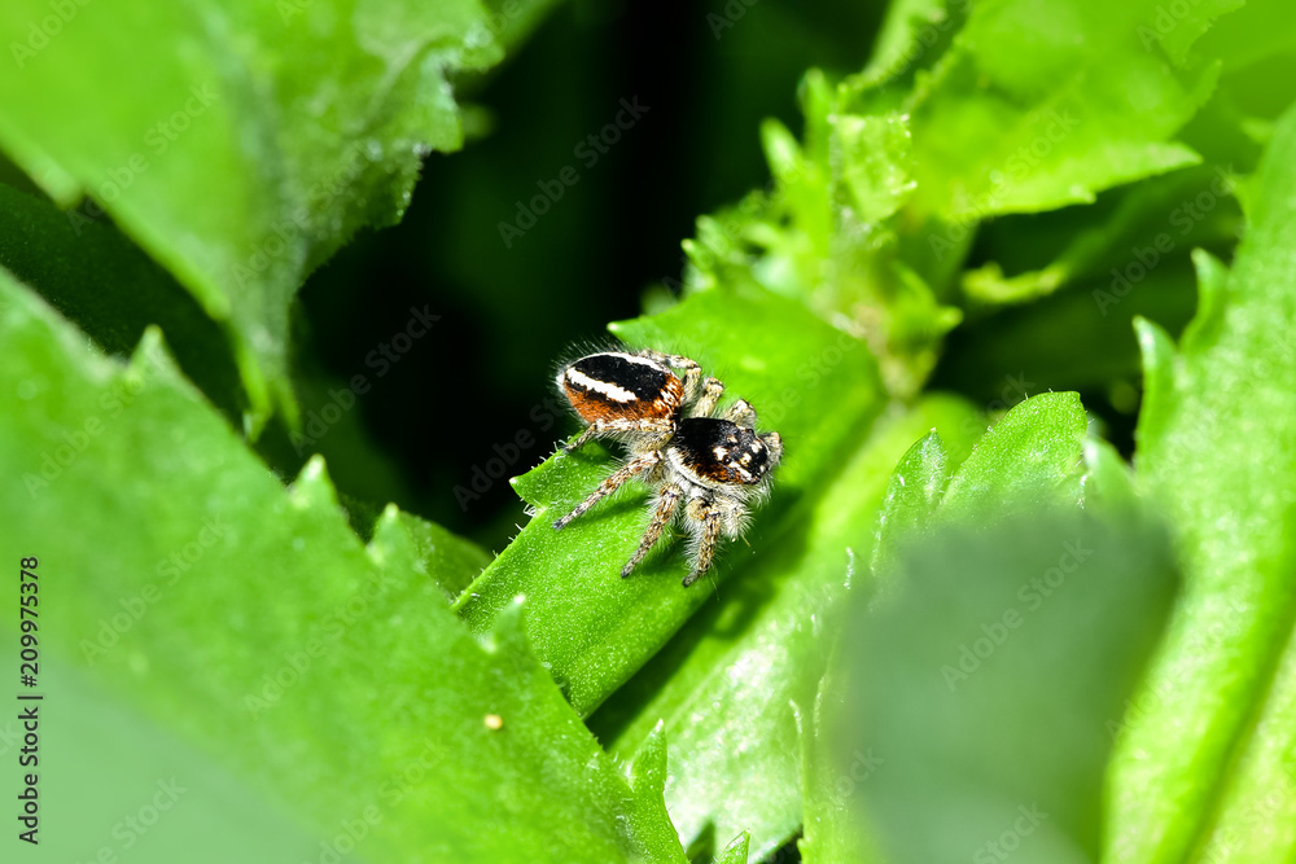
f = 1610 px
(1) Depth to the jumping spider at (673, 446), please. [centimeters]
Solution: Approx. 5.8 cm.
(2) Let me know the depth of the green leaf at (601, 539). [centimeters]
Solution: Approx. 5.1 cm.
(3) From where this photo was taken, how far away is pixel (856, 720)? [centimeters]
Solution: Approx. 4.4 cm.
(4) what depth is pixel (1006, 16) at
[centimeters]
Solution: Approx. 5.1 cm.
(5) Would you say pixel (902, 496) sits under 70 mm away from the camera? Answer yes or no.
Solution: Yes.
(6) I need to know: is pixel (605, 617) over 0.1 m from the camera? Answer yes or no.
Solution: No.
